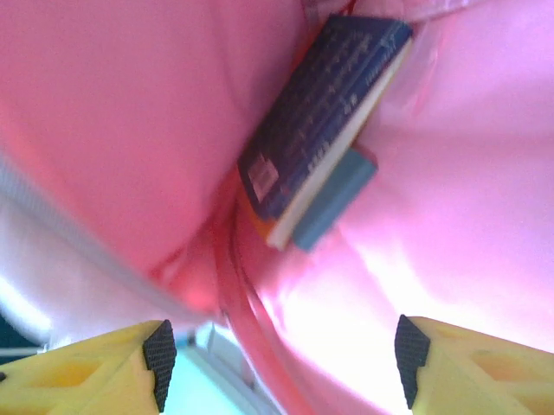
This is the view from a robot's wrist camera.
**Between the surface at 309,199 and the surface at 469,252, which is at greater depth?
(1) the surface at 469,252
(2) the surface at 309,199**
(2)

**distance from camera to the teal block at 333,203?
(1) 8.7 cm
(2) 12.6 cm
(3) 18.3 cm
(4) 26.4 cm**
(4)

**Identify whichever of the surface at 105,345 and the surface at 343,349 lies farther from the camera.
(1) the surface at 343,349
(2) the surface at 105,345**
(1)

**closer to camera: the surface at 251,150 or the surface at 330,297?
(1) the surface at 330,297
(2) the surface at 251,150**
(1)

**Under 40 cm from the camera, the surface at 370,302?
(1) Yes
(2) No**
(1)

